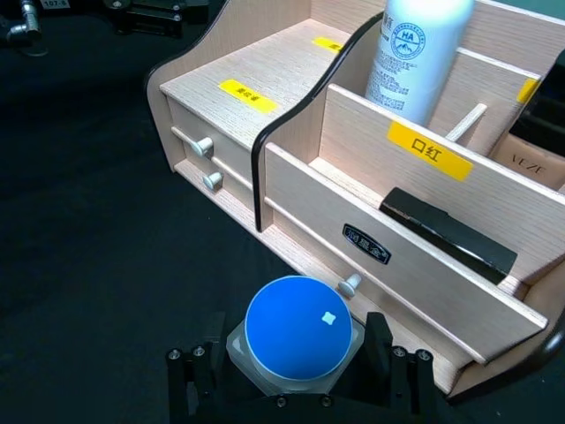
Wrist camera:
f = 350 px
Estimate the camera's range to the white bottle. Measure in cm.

17.4 centimetres

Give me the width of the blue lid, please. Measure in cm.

5.2 centimetres

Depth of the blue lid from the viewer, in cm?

17.4 centimetres

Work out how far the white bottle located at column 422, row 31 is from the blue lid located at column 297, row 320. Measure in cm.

15.9 centimetres

